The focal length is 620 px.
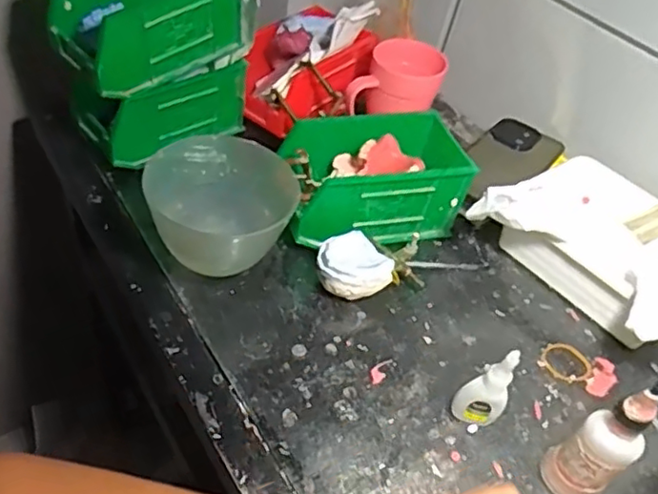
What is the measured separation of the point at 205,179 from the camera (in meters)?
0.56

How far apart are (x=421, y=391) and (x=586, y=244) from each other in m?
0.21

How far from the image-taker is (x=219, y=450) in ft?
1.45

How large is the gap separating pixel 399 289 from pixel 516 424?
6.10 inches

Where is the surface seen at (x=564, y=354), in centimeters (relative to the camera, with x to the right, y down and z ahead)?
(20.0, 9.5, 56.3)

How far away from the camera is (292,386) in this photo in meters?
0.49

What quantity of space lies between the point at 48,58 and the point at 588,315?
64.5 cm

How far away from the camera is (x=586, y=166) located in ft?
2.22

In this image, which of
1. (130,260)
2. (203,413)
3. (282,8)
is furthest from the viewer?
(282,8)

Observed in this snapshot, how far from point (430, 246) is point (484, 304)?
0.261 feet

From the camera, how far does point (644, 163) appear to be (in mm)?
691

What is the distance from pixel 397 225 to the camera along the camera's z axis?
0.61 metres

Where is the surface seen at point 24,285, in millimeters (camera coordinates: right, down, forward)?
(-430, 55, 826)

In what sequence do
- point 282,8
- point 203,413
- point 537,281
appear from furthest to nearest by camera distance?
point 282,8, point 537,281, point 203,413

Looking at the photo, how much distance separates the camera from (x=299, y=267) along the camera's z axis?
57.8cm

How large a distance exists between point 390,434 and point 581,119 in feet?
1.40

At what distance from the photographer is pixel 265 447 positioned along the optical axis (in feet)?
1.48

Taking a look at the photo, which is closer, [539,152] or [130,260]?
[130,260]

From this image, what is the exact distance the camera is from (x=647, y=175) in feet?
2.27

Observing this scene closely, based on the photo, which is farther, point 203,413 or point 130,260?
point 130,260

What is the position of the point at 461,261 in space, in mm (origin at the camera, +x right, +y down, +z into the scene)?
(125, 17, 628)

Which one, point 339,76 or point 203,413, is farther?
point 339,76

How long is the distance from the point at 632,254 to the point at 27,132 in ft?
2.24
